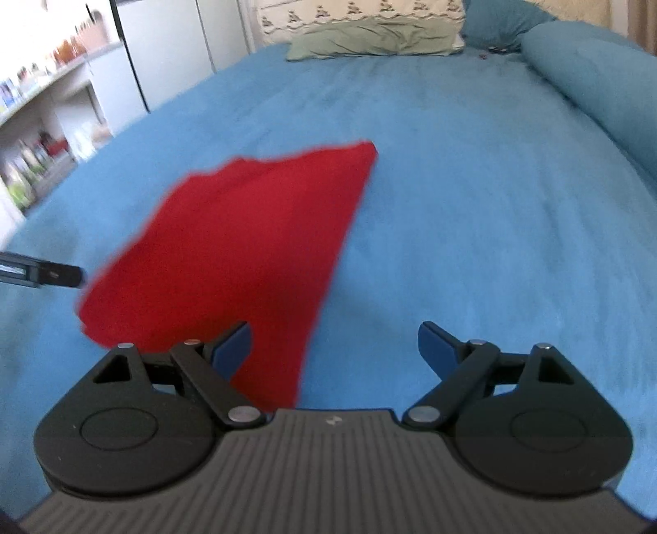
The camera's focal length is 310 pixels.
Query: Length of the straight line joining the spot at pixel 214,383 and the patterned cream pillow at 361,12?
A: 145.5 centimetres B: 67.0 centimetres
Result: A
Query: Tell me whether the spot at pixel 357,267 is closer to the camera than the patterned cream pillow at 361,12.
A: Yes B: No
Result: A
Query: Compute the depth of the spot at pixel 434,125 in camera coordinates.
A: 141.9 centimetres B: 39.5 centimetres C: 268.9 centimetres D: 74.9 centimetres
Result: B
Query: Estimate depth: the spot at pixel 214,383.
A: 6.9 centimetres B: 4.2 centimetres
Result: A
Query: Which would the camera see as farther away: the spot at pixel 191,34 or the spot at pixel 149,75?
A: the spot at pixel 191,34 B: the spot at pixel 149,75
Result: A
Query: please estimate depth for the spot at pixel 139,150
A: 94.1 centimetres B: 28.8 centimetres C: 52.1 centimetres D: 170.1 centimetres
Result: C
